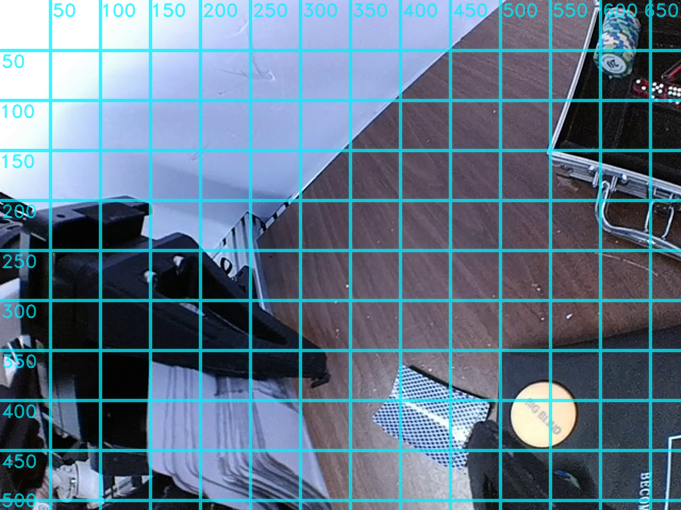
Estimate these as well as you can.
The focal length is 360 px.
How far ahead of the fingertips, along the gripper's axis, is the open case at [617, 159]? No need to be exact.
approx. 0.16 meters
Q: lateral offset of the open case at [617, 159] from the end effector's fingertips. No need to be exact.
right: 0.20 meters
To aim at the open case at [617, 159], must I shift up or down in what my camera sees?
up
